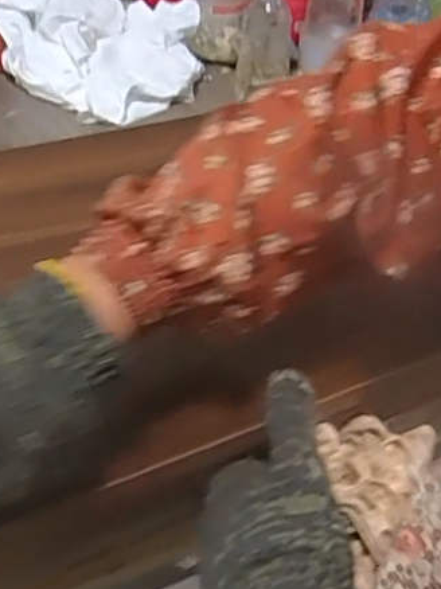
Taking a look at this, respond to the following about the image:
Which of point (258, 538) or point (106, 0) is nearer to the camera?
point (258, 538)

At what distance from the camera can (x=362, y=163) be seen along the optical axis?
1.167 ft

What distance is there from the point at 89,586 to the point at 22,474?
17.3 centimetres

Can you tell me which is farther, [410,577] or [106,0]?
[106,0]

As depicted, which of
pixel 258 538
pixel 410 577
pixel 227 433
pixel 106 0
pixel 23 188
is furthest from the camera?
pixel 106 0

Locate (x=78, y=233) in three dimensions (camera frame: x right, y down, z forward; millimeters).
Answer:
(-101, -44, 540)

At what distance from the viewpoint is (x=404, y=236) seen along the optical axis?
13.78 inches

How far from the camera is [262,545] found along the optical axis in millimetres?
358

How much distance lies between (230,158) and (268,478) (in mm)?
156

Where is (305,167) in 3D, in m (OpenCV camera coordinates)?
(0.038, -0.057, 0.340)

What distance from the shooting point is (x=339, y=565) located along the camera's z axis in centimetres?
35.5

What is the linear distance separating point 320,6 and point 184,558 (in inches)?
30.01

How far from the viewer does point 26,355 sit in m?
0.302

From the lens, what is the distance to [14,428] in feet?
0.969

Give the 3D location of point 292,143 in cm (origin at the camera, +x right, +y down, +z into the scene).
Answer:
(3.2, -6.8, 33.9)

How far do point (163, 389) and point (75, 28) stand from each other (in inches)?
22.91

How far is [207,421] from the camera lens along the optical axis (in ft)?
1.332

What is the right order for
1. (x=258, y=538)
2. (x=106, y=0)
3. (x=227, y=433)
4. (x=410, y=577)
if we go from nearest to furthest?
(x=410, y=577) → (x=258, y=538) → (x=227, y=433) → (x=106, y=0)

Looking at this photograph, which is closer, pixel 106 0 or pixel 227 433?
pixel 227 433

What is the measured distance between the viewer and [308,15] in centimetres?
100.7

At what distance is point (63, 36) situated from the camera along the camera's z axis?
871 mm

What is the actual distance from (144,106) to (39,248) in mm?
385

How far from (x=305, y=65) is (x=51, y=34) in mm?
325
